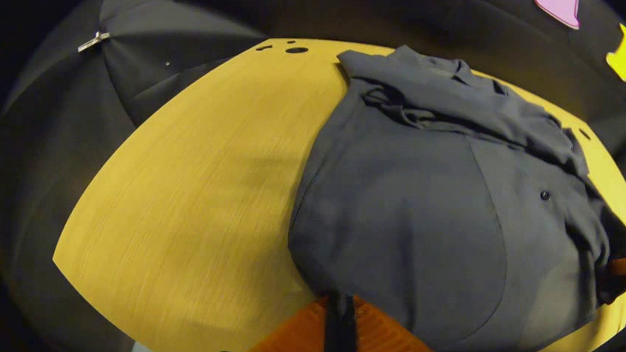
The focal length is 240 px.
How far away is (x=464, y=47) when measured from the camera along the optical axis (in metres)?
0.423

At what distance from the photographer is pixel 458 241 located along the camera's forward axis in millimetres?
162

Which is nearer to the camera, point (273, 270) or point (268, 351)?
point (268, 351)

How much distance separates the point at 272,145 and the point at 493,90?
0.475m

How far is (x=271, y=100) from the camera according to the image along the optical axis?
1.062 feet

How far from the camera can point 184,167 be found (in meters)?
0.235

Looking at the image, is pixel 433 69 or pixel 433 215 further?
pixel 433 69

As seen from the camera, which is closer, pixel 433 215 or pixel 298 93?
pixel 433 215

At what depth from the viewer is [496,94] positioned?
324 millimetres

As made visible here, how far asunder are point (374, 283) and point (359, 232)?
47 millimetres

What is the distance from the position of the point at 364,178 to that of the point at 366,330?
0.149 metres

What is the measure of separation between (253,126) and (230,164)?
71mm

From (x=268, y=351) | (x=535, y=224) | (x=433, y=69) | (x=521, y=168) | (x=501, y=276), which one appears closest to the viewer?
(x=268, y=351)

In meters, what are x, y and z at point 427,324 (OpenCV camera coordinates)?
(0.076, 0.116, 0.119)

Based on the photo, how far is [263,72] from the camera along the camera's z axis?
0.407 meters

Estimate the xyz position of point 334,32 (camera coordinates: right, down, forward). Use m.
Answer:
(0.042, -0.439, 0.529)

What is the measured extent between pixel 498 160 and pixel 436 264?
0.603 feet

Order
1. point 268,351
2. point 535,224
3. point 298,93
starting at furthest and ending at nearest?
1. point 298,93
2. point 535,224
3. point 268,351

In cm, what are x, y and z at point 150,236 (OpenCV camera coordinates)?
(-15.3, 5.8, 17.6)

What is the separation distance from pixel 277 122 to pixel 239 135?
50 mm

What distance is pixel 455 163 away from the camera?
0.223 m

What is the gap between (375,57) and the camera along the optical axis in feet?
1.185

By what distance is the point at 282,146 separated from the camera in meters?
0.252
